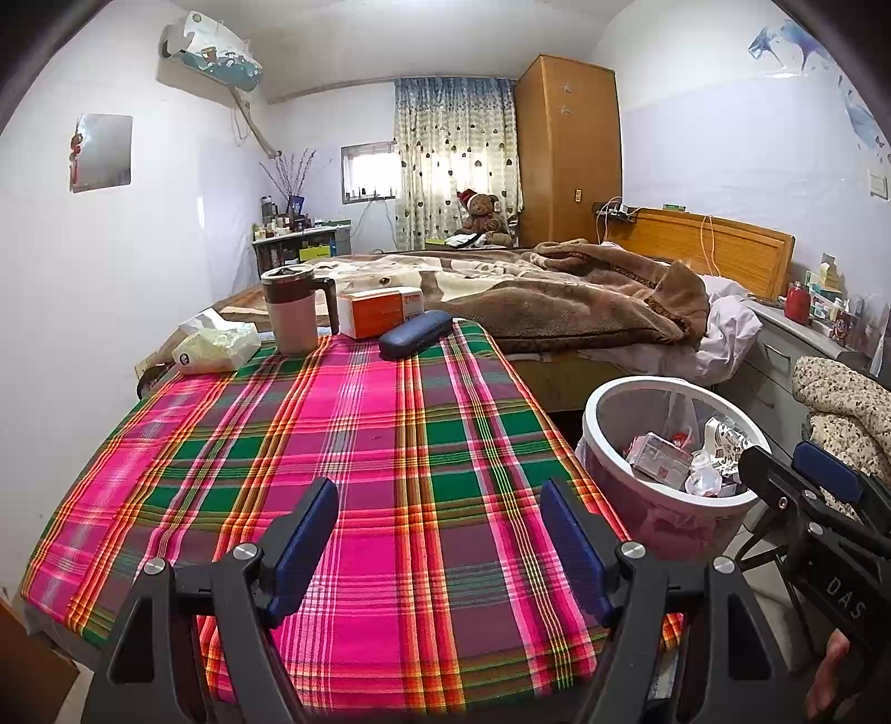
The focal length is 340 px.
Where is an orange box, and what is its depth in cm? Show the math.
Position in the image: (380, 313)
Edges: (339, 318), (423, 307)
Size in the image = sqrt((423 - 339)**2 + (318 - 307)**2) = 85 px
Physical size ~ 14.2 cm
Distance = focal length * physical size / size in the image = 340 * 14.2 / 85 = 56.8 cm
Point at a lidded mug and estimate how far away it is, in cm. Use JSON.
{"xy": [295, 313], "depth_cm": 47.9}
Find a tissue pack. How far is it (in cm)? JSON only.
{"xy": [213, 346], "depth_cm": 44.1}
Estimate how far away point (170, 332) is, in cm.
135.5
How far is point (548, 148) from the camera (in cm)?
171.0
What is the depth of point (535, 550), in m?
0.204
